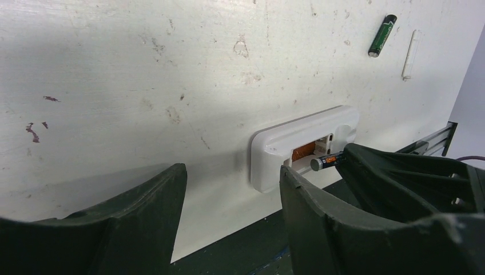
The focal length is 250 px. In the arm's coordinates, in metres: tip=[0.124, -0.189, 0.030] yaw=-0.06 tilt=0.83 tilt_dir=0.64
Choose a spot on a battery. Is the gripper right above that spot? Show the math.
Battery: at (389, 20)
Where the gripper would land: (211, 155)
Offset right in the picture ≈ 0.208 m
Offset up in the picture ≈ 0.092 m
Picture right, in the arm's axes = (cos(yaw), sin(yaw)) = (cos(-0.06), sin(-0.06)) = (0.998, -0.060)
Picture up, in the arm's axes = (-sin(yaw), cos(yaw)) = (0.060, 0.998)
Move = offset right × picture right + offset up × picture up = 0.208 × (0.998, -0.060) + 0.092 × (0.060, 0.998) = (0.213, 0.079) m
New position = tip + move = (0.124, -0.189) + (0.213, 0.079) = (0.337, -0.110) m
Distance to move = √(0.213² + 0.079²) = 0.227 m
Lined up (within 0.02 m)? 0.227 ≥ 0.02, so no
